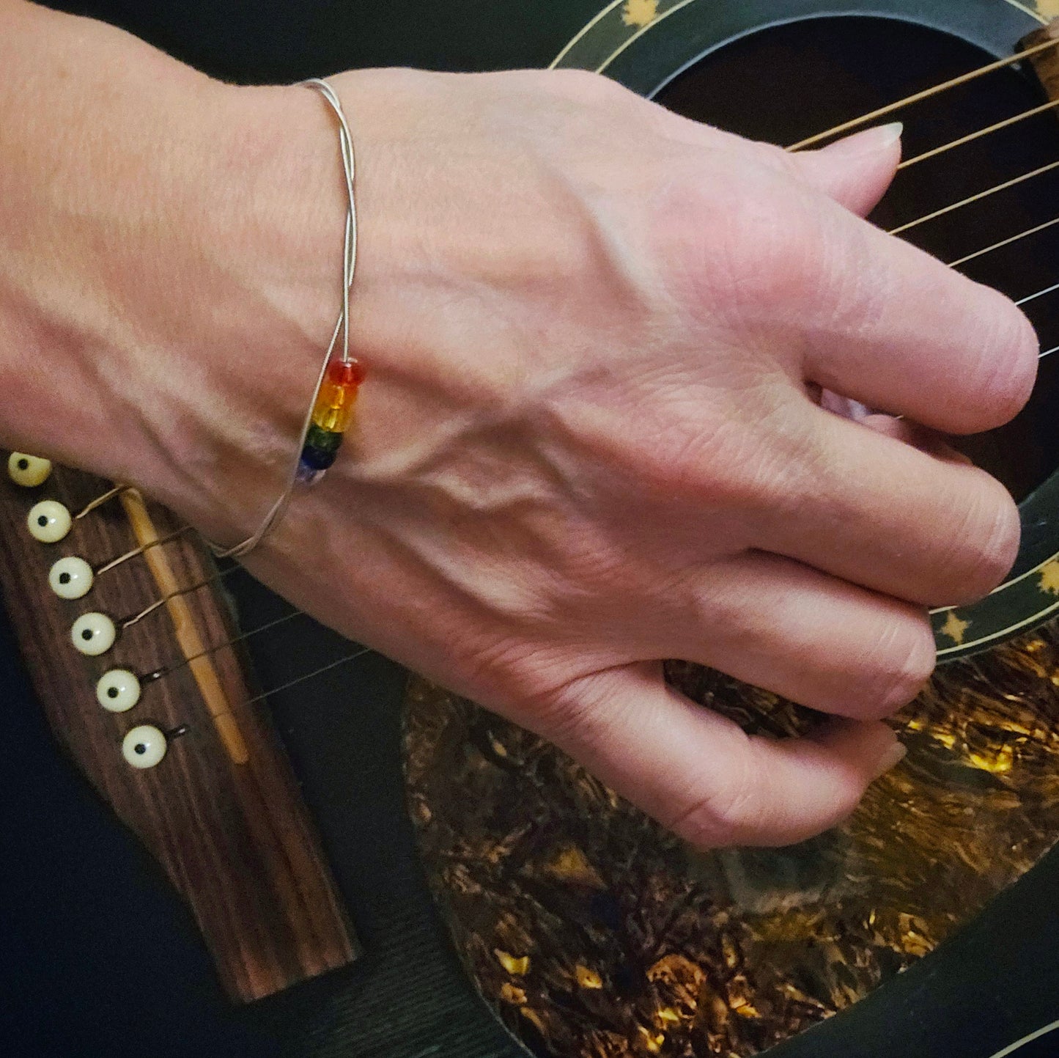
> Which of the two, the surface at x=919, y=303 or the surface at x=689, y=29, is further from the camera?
surface at x=689, y=29
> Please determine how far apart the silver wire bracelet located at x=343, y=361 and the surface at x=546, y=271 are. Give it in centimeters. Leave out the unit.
2.7
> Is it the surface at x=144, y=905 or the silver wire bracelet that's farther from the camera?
surface at x=144, y=905
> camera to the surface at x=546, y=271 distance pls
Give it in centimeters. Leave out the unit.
17.9
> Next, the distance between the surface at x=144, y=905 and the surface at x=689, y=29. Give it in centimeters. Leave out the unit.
16.9
